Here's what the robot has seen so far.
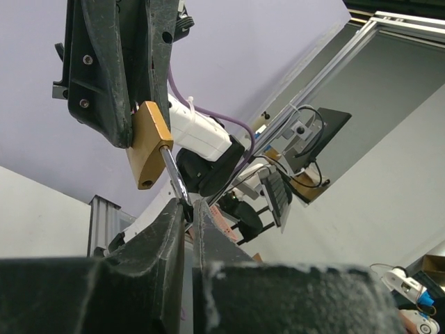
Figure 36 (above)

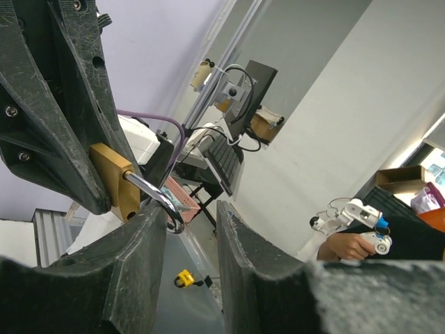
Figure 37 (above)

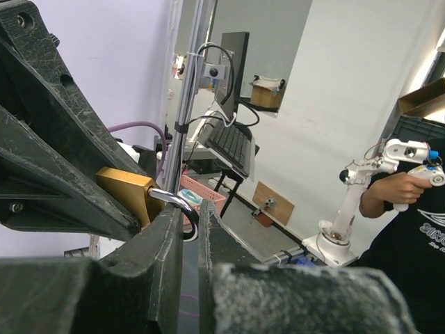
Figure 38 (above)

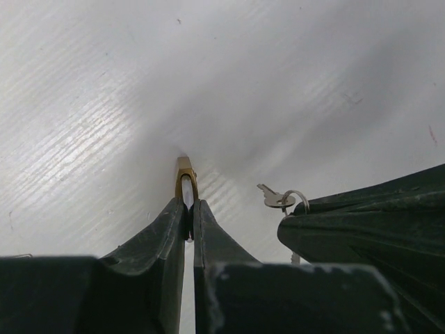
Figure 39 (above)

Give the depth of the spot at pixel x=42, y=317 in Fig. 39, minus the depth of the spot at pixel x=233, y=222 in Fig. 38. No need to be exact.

-2.8 metres

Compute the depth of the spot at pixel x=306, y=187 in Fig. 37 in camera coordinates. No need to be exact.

2.5 metres

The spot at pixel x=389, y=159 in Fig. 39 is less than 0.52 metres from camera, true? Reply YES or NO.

YES

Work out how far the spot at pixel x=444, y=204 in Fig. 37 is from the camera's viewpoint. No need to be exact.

1.9 metres

